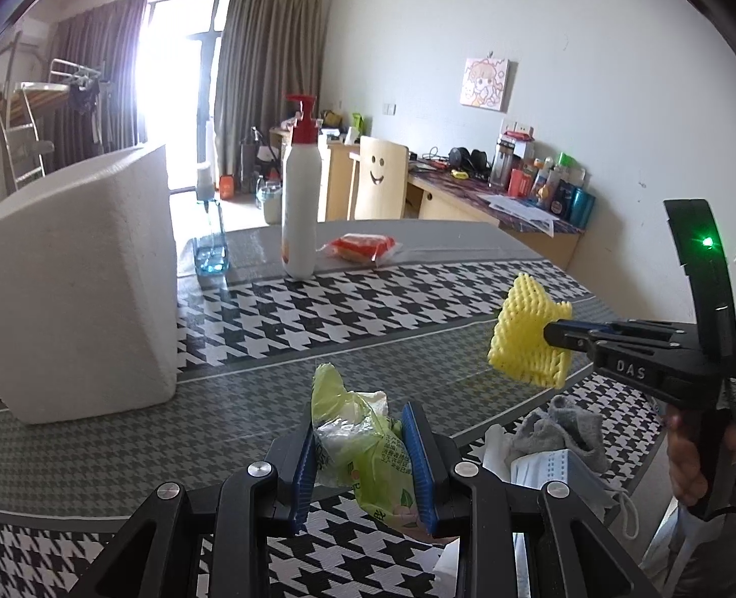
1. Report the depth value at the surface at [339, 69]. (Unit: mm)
Approx. 2547 mm.
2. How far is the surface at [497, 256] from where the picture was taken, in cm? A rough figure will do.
Approx. 49 cm.
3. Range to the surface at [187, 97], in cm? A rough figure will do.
Approx. 251 cm.
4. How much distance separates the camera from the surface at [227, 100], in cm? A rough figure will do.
Approx. 264 cm.
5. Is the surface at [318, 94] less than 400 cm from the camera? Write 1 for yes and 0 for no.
1
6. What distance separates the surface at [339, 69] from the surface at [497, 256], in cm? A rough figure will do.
Approx. 313 cm.
